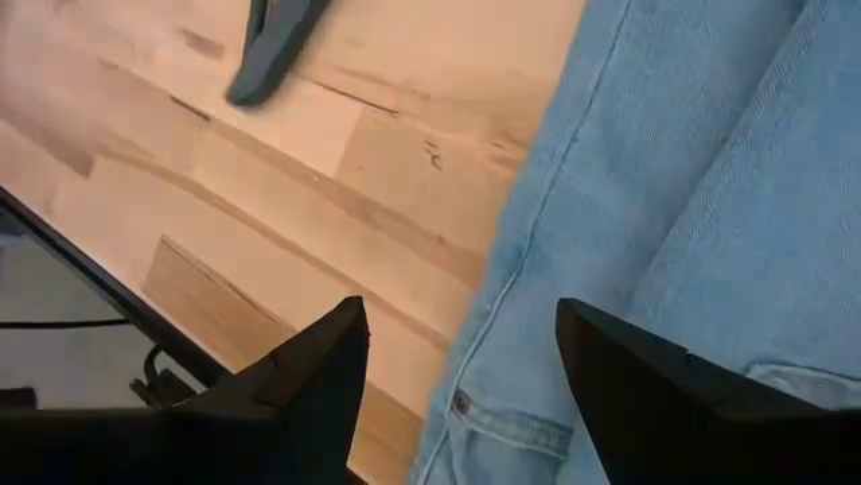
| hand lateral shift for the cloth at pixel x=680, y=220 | right: 88 mm |
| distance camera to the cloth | 169 mm |
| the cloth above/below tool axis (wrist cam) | up: 5 mm |
